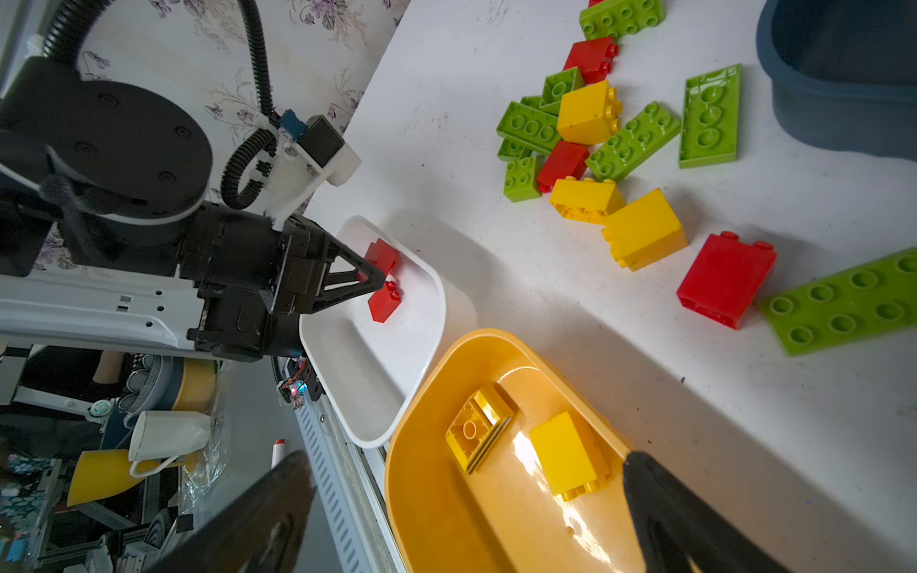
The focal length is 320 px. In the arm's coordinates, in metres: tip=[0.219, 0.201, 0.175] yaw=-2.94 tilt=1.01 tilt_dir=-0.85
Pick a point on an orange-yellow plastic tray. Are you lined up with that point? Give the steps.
Orange-yellow plastic tray: pixel (488, 520)
Where the gripper would land, going straight down: (616, 436)
Offset right in the image: about -0.106 m
Offset up in the image: about -0.062 m
Image right, in the arm's axes = (cos(yaw), sin(yaw)) = (cos(-2.94), sin(-2.94)) = (-0.980, -0.200)
Image up, in the arm's axes = (-sin(yaw), cos(yaw)) = (0.200, -0.980)
Move = offset right * image right + offset up * image up = -0.106 * (-0.980, -0.200) + (-0.062) * (0.200, -0.980) = (0.091, 0.082) m
Goal = tip + move = (0.219, 0.201) + (0.091, 0.082) = (0.310, 0.283) m
Length of the move = sqrt(0.091^2 + 0.082^2) = 0.122 m
Lined up (within 0.02 m)? 0.122 >= 0.02, so no
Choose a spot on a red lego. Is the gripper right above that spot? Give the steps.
Red lego: pixel (730, 267)
Where the gripper would land, going straight down: (616, 436)
Offset right in the image: about 0.082 m
Offset up in the image: about 0.083 m
Image right, in the arm's axes = (cos(yaw), sin(yaw)) = (cos(-2.94), sin(-2.94)) = (-0.980, -0.200)
Image up, in the arm's axes = (-sin(yaw), cos(yaw)) = (0.200, -0.980)
Move = offset right * image right + offset up * image up = 0.082 * (-0.980, -0.200) + 0.083 * (0.200, -0.980) = (-0.064, -0.098) m
Goal = tip + move = (0.219, 0.201) + (-0.064, -0.098) = (0.155, 0.103) m
Length of the move = sqrt((-0.064)^2 + (-0.098)^2) = 0.117 m
Lined up (within 0.02 m)? 0.117 >= 0.02, so no
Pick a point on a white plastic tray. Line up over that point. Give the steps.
White plastic tray: pixel (374, 359)
Where the gripper would land, going straight down: (616, 436)
Offset right in the image: about -0.271 m
Offset up in the image: about 0.073 m
Image right, in the arm's axes = (cos(yaw), sin(yaw)) = (cos(-2.94), sin(-2.94)) = (-0.980, -0.200)
Image up, in the arm's axes = (-sin(yaw), cos(yaw)) = (0.200, -0.980)
Move = offset right * image right + offset up * image up = -0.271 * (-0.980, -0.200) + 0.073 * (0.200, -0.980) = (0.280, -0.017) m
Goal = tip + move = (0.219, 0.201) + (0.280, -0.017) = (0.499, 0.184) m
Length of the move = sqrt(0.280^2 + (-0.017)^2) = 0.281 m
Lined up before moving (within 0.02 m)? 0.281 >= 0.02, so no
